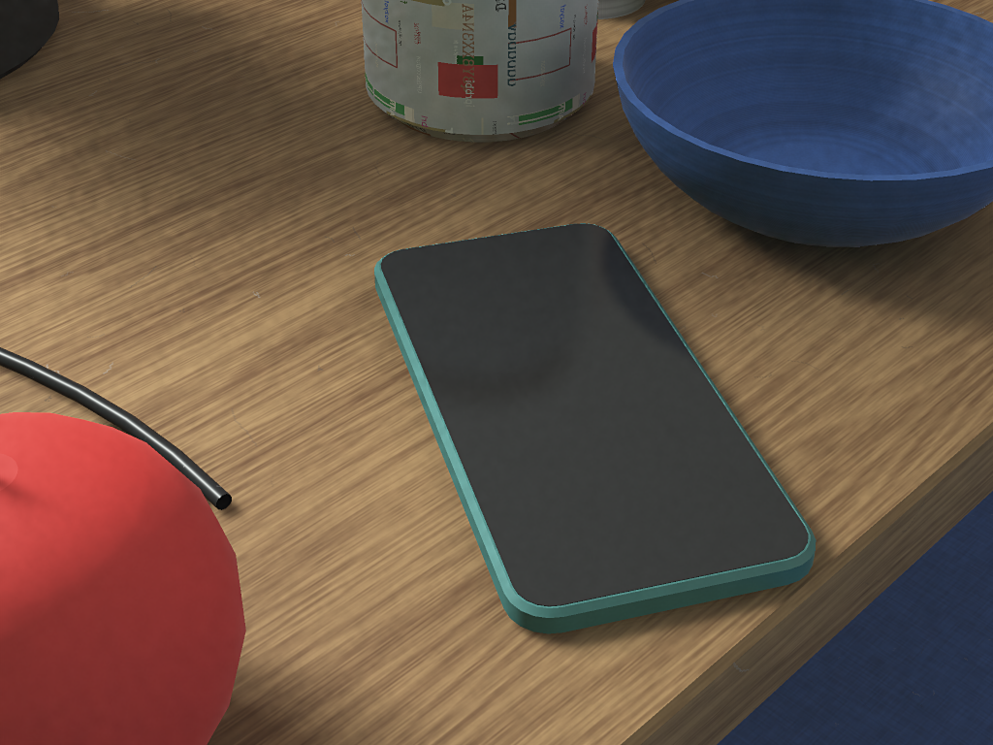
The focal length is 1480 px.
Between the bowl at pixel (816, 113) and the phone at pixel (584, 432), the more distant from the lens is the bowl.
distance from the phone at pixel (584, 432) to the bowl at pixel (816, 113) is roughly 19.7 centimetres
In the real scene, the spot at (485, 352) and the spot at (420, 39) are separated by 13.9 centimetres, point to point.
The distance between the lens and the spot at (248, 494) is 36.6 centimetres.
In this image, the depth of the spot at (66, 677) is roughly 24.3 centimetres.
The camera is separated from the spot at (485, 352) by 40.0 centimetres.
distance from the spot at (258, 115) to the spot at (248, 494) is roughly 20.4 centimetres
